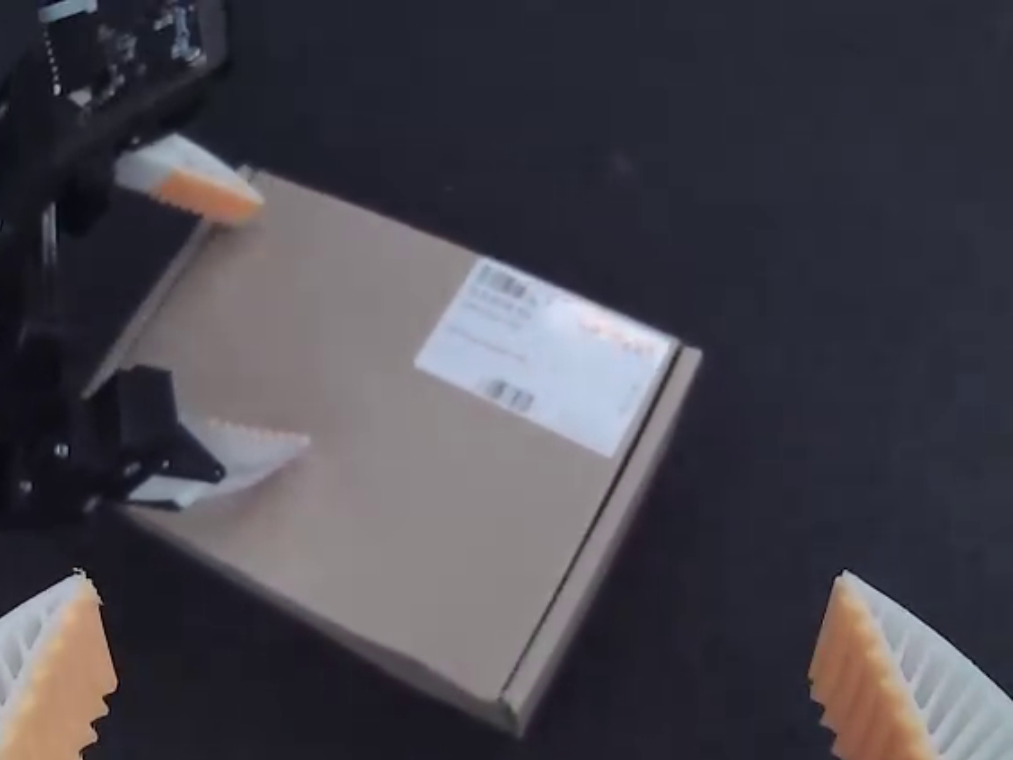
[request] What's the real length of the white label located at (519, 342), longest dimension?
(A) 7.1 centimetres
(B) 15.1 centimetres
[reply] A
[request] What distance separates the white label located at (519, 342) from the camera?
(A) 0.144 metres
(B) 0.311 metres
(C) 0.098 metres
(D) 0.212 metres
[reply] B
